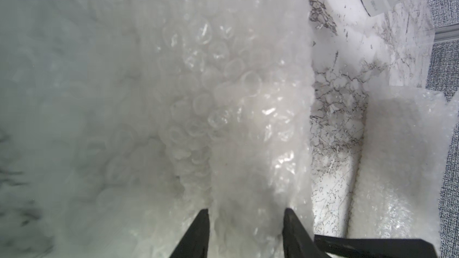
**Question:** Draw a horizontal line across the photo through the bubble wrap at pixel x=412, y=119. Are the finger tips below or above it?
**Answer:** Below.

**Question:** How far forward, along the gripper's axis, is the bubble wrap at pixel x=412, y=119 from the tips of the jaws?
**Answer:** 15 centimetres.

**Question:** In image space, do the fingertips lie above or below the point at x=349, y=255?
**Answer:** Above.

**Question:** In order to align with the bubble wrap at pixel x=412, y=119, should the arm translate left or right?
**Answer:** Right.

